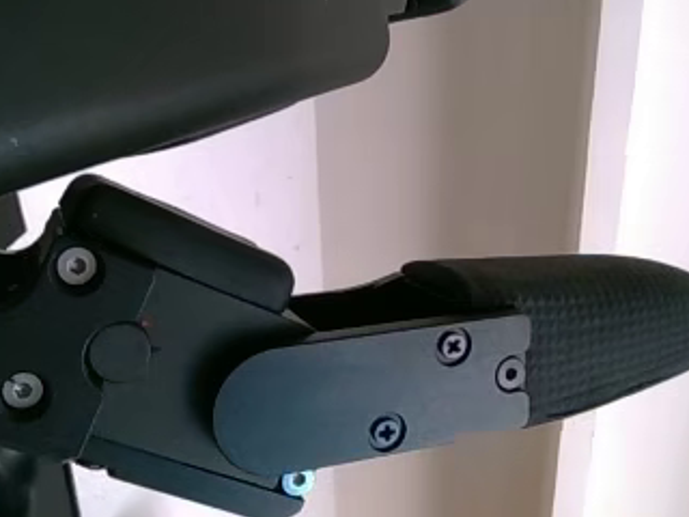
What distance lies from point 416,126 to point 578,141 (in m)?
0.132

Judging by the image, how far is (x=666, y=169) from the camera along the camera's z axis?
0.715 m

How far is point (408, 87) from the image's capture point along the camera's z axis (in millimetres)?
703

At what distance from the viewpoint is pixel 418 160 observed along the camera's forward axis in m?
0.727

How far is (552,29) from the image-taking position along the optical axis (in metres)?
0.669

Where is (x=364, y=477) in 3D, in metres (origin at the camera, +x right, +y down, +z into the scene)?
(0.020, 0.218, 0.847)

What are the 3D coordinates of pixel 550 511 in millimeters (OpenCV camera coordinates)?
(186, 230, 773)

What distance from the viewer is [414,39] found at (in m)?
0.686

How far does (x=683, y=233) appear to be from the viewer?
2.423 ft

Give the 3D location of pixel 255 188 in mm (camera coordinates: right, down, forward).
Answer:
(-54, -42, 505)

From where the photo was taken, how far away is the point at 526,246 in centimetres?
74.4

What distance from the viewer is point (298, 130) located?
60.9 cm

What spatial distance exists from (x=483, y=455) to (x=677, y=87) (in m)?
0.381

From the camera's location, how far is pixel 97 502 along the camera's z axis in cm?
32.3
